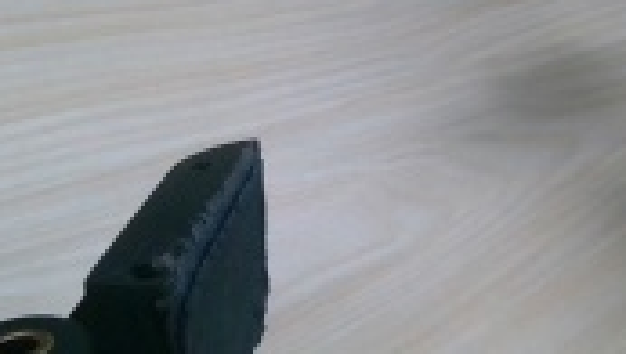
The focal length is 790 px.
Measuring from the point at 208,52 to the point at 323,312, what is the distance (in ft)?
0.367

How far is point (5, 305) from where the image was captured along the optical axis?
22.9 centimetres

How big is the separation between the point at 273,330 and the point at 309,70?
0.115 m

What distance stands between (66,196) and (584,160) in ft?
0.746

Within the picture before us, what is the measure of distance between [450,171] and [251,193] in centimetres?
23.7

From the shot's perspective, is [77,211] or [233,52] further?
[233,52]

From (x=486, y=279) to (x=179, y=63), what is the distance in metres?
0.142

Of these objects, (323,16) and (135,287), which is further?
(323,16)

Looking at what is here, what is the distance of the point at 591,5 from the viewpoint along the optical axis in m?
0.436

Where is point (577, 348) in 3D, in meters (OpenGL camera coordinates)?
(0.102, -0.066, -0.294)

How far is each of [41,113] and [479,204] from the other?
0.167 m

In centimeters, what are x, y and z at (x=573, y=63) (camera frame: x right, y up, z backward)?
(13.7, 6.0, -39.7)

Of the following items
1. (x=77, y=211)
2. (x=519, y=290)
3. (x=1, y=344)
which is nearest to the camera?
(x=1, y=344)

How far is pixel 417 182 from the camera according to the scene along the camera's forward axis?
1.021ft

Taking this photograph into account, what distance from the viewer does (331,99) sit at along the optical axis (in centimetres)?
31.8

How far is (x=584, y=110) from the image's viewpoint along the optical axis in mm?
379

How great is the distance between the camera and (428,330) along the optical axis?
0.275 meters

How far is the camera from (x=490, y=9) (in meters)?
0.396

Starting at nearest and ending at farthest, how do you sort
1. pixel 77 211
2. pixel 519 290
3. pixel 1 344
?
pixel 1 344 < pixel 77 211 < pixel 519 290

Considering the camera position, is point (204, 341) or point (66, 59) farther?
point (66, 59)

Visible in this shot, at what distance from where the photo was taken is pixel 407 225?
29.7 cm

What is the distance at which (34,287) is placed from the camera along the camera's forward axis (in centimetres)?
23.5

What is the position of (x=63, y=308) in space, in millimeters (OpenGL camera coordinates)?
(-70, -37, -235)
